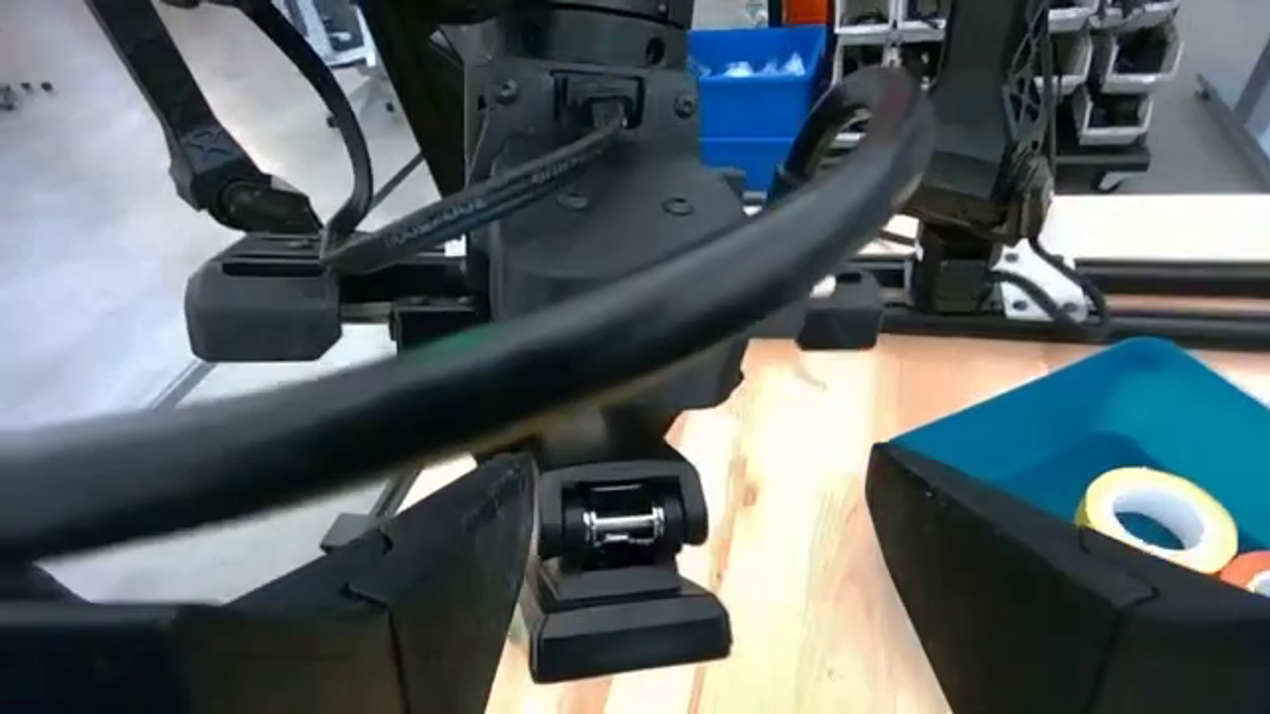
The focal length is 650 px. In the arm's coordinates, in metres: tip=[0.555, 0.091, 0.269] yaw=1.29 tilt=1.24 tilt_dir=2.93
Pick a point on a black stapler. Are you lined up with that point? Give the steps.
Black stapler: at (618, 578)
Going straight down, the gripper lands at: (706, 507)
Gap right in the image ~ -0.017 m
Gap up in the image ~ -0.008 m
Image right, in the arm's axes = (cos(yaw), sin(yaw)) = (cos(1.29), sin(1.29)) = (0.277, 0.961)
Image up, in the arm's axes = (-sin(yaw), cos(yaw)) = (-0.961, 0.277)
Move = gap right * image right + gap up * image up = -0.017 * (0.277, 0.961) + (-0.008) * (-0.961, 0.277) = (0.003, -0.019) m
Target = tip + move = (0.555, 0.091) + (0.003, -0.019) = (0.558, 0.072) m
Length of the move = sqrt(0.003**2 + (-0.019)**2) = 0.019 m
Lined up (within 0.02 m)? 0.019 < 0.02, so yes
